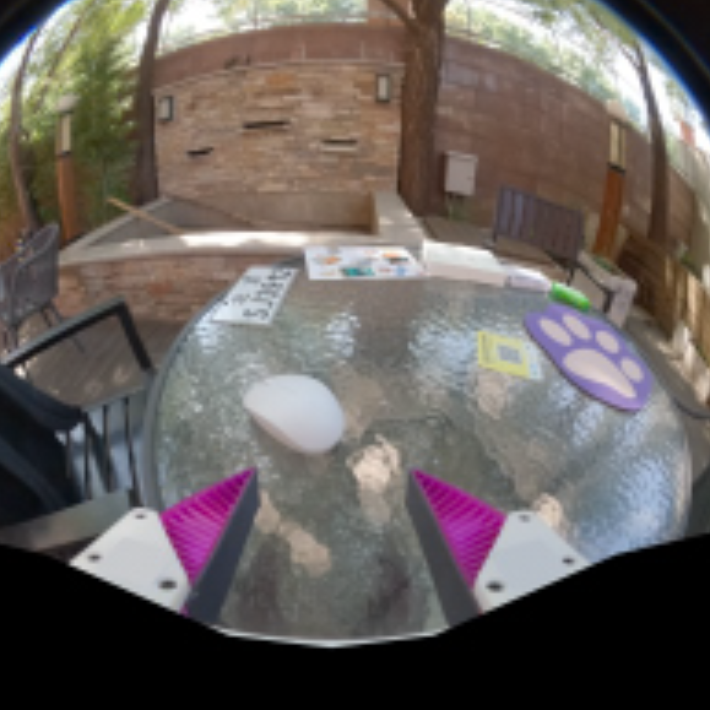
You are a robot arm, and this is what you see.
Could you check which is nearer to the camera, the spot at pixel (465, 178) or the spot at pixel (494, 259)?
The nearer to the camera, of the spot at pixel (465, 178) and the spot at pixel (494, 259), is the spot at pixel (494, 259).
Could you check which is nearer to the camera, the spot at pixel (417, 296) or the spot at pixel (564, 193)?
The nearer to the camera, of the spot at pixel (417, 296) and the spot at pixel (564, 193), is the spot at pixel (417, 296).
Could you check which is nearer to the camera, the spot at pixel (553, 167) or the spot at pixel (366, 616)?
The nearer to the camera, of the spot at pixel (553, 167) and the spot at pixel (366, 616), is the spot at pixel (366, 616).
